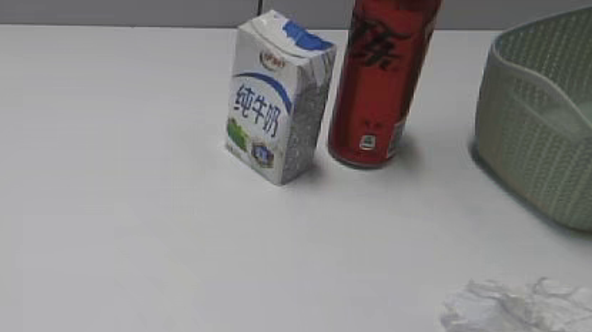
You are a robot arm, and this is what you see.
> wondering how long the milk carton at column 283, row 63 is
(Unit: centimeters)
10.8 cm.
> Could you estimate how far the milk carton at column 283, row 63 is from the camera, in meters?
0.449 m.
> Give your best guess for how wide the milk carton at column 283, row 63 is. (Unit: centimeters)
6.7 cm.
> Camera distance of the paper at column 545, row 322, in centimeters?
42.5 cm.
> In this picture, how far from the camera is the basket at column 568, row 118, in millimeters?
445 mm.
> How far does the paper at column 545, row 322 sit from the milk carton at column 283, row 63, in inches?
8.9 in.
